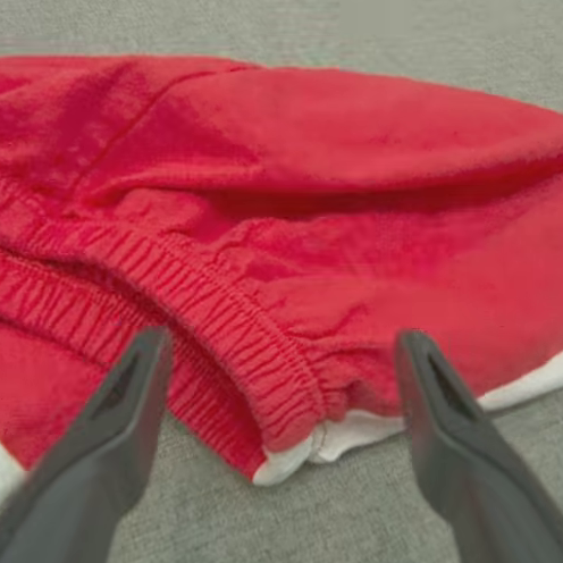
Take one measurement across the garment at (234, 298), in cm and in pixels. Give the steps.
Real size ~ 11.9 cm
Endpoints: (233, 467), (236, 61)
Size in pixels = sqrt((236 - 233)**2 + (467 - 61)**2) = 406 px
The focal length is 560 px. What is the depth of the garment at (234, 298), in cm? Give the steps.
Depth = focal length * real size / size in pixels = 560 * 11.9 / 406 = 16.4 cm
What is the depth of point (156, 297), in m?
0.135
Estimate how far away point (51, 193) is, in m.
0.155
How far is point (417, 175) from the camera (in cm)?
17.5
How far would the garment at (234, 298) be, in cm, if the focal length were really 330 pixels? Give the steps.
Depth = focal length * real size / size in pixels = 330 * 11.9 / 406 = 9.7 cm
